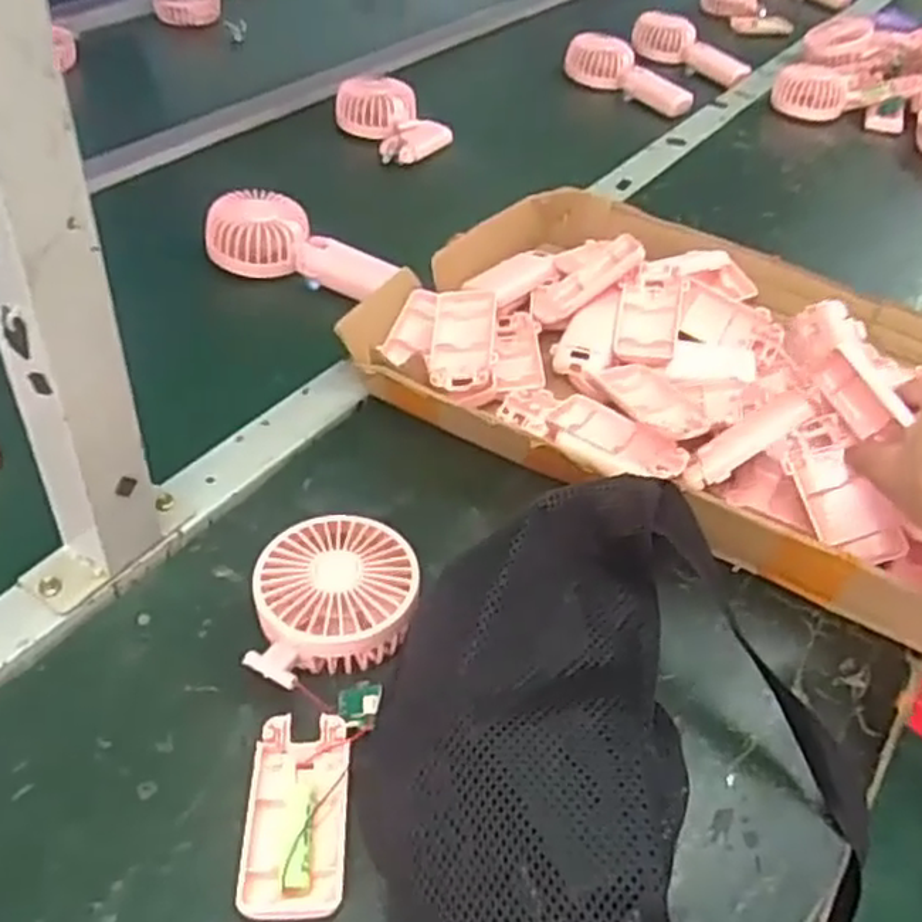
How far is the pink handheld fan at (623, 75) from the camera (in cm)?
115.3
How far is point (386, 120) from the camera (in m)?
0.978
